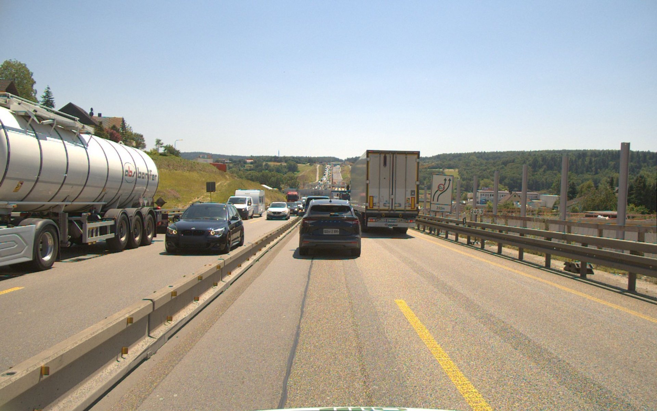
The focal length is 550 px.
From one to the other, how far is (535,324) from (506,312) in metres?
0.81

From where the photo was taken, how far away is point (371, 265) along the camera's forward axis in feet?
45.2

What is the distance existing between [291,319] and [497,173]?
1181 inches

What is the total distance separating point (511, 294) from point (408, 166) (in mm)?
17055

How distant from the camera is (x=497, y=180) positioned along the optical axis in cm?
3500

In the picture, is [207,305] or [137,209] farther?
[137,209]

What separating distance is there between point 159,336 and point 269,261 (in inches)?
350

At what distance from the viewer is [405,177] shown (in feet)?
87.0

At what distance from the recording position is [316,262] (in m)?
14.2

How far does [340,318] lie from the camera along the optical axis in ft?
23.9

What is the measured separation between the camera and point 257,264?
13519mm

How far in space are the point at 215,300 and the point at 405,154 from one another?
62.4 ft

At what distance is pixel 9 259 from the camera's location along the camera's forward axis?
10.4m

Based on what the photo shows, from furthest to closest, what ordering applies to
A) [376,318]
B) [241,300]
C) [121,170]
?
[121,170]
[241,300]
[376,318]

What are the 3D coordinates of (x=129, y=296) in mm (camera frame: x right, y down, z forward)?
(-3276, 1448, 8873)

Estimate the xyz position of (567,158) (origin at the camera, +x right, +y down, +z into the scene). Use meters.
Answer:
(10.57, -1.88, 24.96)

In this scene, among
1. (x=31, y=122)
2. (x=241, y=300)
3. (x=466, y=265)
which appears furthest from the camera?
(x=466, y=265)

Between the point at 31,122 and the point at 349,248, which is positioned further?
the point at 349,248

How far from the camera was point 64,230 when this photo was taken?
12714 mm

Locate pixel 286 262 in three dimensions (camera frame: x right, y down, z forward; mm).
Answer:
(-1218, 1470, 14115)

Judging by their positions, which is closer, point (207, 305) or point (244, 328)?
point (244, 328)

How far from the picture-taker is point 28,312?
741 centimetres

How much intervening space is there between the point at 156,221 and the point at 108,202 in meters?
3.54
